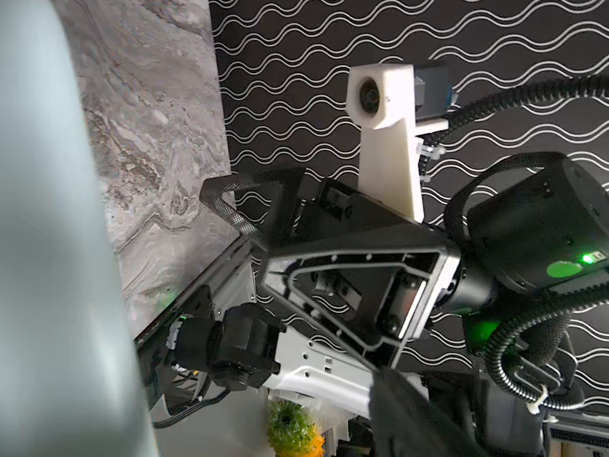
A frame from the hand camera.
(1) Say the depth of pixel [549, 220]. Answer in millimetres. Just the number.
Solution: 240
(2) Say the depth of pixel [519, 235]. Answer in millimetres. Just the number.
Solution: 250
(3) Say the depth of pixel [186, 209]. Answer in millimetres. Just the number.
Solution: 539
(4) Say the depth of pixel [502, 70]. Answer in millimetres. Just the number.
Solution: 582
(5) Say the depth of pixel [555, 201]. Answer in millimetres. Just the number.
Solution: 238
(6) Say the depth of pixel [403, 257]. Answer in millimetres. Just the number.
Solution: 205
